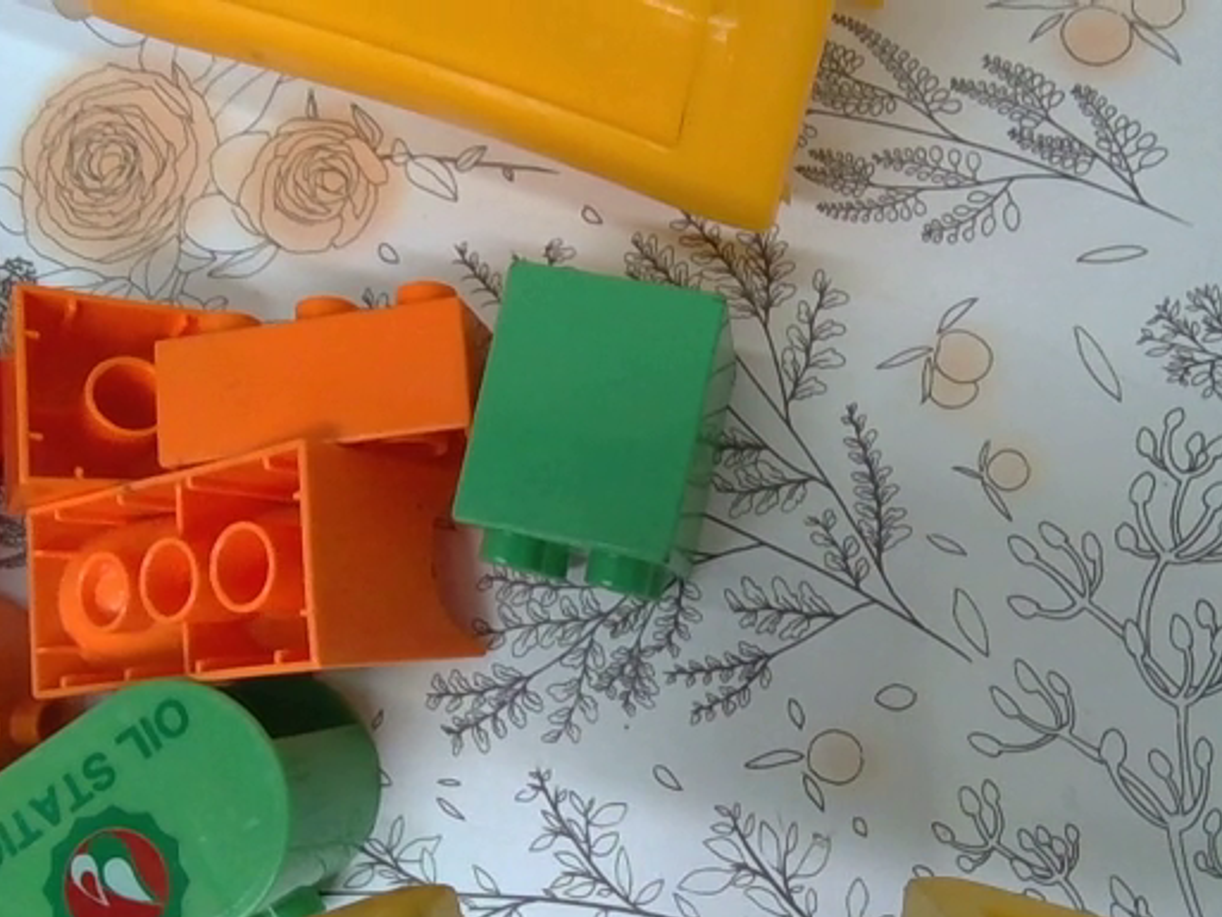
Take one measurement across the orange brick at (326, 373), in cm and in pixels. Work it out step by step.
Real size ≈ 4.8 cm
Edge pixels: (159, 385), (482, 362)
Apparent size = √((482 − 159)² + (385 − 362)²) = 324 px
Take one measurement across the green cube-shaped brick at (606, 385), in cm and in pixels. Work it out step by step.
Real size ≈ 4.8 cm
Edge pixels: (563, 577), (630, 279)
Apparent size = √((630 − 563)² + (577 − 279)²) = 305 px
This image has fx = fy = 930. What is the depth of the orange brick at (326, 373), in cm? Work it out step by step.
Distance = focal length × real size / apparent size = 930 × 4.8 / 324 = 13.8 cm
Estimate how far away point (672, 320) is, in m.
0.129
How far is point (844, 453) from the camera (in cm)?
15.6
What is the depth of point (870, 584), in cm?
15.4
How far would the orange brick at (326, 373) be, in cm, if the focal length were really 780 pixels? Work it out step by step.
Distance = focal length × real size / apparent size = 780 × 4.8 / 324 = 11.6 cm
